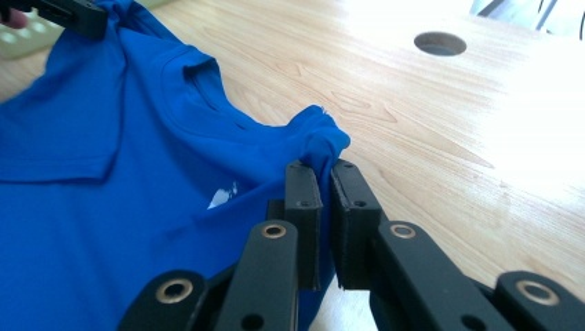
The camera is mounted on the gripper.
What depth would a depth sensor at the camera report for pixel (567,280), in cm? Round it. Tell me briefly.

Around 15 cm.

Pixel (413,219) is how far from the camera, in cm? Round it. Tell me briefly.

17 cm, roughly.

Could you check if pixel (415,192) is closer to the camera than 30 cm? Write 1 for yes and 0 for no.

1

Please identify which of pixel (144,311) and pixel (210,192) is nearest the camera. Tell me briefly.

That would be pixel (144,311).

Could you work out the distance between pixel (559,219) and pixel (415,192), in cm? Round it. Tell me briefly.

Around 8 cm.

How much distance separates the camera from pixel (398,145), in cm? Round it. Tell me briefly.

Depth: 21 cm.

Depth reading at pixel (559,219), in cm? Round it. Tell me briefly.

Roughly 17 cm from the viewpoint.

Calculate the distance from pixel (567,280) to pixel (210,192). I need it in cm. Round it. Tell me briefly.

Estimated: 19 cm.

